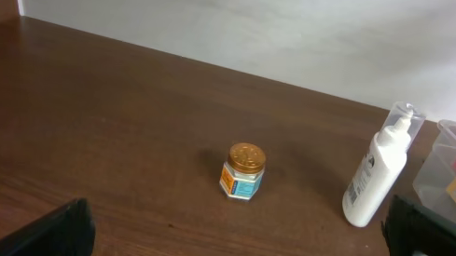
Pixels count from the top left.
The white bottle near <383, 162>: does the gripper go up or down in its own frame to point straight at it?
Go down.

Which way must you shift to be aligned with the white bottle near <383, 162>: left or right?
Right for the white bottle near <383, 162>.

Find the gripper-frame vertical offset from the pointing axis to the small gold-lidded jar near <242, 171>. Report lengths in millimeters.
Go 120 millimeters down.

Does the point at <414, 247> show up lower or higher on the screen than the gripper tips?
In the 2D image, the point at <414, 247> appears lower than the gripper tips.

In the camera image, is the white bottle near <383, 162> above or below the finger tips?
The white bottle near <383, 162> appears above the finger tips in the camera image.

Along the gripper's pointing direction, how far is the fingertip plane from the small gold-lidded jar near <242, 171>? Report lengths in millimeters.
About 172 millimeters along the axis.

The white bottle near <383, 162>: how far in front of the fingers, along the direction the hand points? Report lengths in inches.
Estimated 6.2 inches.

